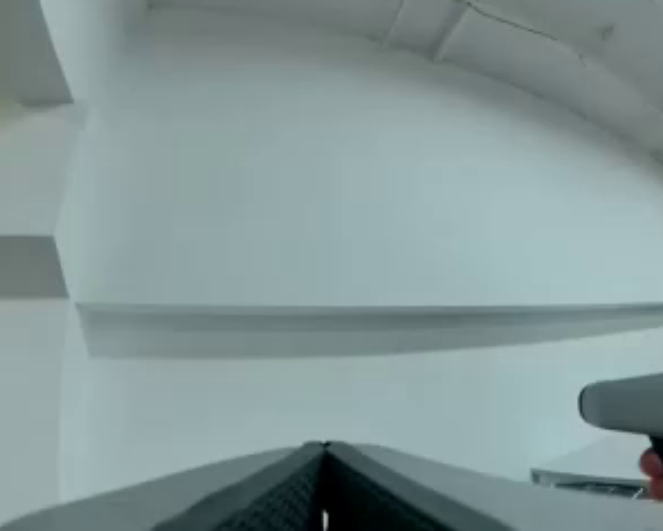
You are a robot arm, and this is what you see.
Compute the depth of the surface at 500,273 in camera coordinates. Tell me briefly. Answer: About 1.37 m.
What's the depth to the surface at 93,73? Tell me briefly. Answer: Estimated at 1.02 m.
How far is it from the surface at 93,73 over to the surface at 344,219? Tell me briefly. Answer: Approximately 1.12 m.
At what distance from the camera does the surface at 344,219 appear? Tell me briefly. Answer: Estimated at 1.23 m.
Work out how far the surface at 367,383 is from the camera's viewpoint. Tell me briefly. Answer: About 1.20 m.
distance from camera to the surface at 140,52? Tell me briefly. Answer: Around 1.27 m.
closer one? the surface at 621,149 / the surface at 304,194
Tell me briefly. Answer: The surface at 304,194 is nearer the lens.
